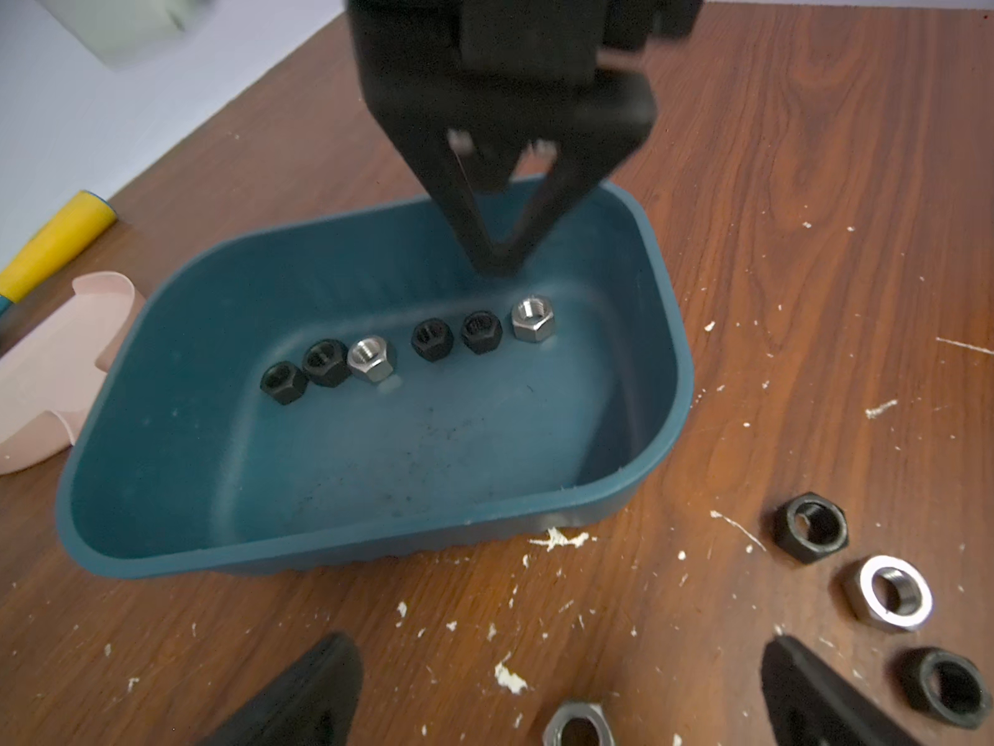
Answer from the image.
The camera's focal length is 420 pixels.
In the frame, is the silver nut seen at <898, 615> left or right of the gripper jaws?
Answer: right
which way from the black nut seen at <811, 521> is the gripper in the image, left or right?
Answer: left
Assess: does a 60 millimetres forward motion of the gripper take the fingertips past the black nut seen at <811, 521>? Reply YES or NO.
Answer: NO
